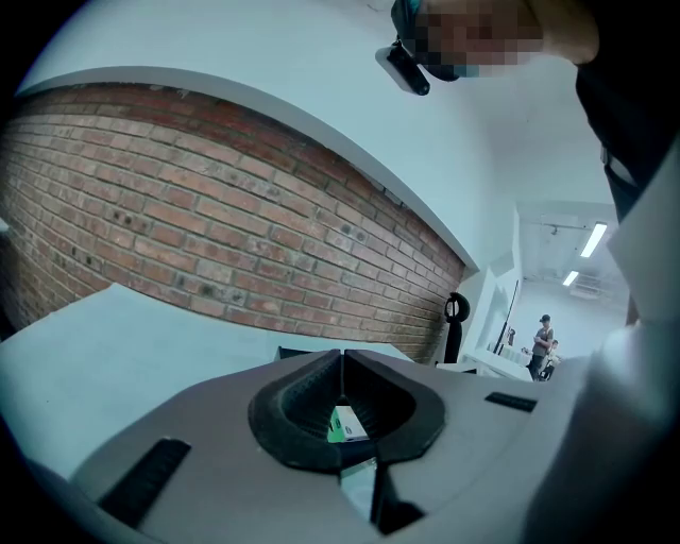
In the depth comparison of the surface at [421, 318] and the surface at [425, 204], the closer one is the surface at [425, 204].
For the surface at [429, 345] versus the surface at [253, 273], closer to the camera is the surface at [253, 273].
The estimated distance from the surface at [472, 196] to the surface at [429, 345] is 1.084 meters.
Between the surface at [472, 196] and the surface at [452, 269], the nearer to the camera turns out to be the surface at [472, 196].
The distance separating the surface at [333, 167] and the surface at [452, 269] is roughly 1.031 meters.
